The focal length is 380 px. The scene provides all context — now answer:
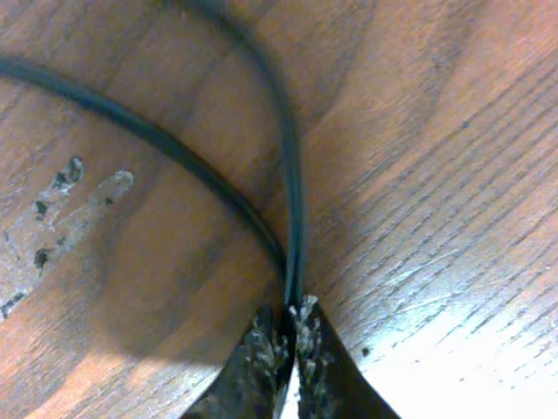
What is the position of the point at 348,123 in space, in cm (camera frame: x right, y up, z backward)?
(1.6, 2.0, -9.0)

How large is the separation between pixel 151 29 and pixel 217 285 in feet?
0.210

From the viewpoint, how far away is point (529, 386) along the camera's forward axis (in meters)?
0.099

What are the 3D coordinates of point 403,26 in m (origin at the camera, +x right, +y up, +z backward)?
(0.029, 0.042, -0.085)

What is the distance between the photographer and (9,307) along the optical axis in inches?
3.97

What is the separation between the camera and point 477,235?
9.3 cm

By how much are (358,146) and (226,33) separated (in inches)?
1.60

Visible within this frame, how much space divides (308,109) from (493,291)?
65mm

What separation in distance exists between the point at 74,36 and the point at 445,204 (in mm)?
98

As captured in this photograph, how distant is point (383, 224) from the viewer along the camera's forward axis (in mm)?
93

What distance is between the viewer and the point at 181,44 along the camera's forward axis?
0.088 m

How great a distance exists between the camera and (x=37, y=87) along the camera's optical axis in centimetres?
9.1

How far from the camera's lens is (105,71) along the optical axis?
0.090 meters

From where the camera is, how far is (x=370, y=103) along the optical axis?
3.49 inches

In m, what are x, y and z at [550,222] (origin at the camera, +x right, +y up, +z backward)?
(0.067, -0.003, -0.091)

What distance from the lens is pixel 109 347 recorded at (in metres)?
0.102

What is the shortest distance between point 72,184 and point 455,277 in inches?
3.90

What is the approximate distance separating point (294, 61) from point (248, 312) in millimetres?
63
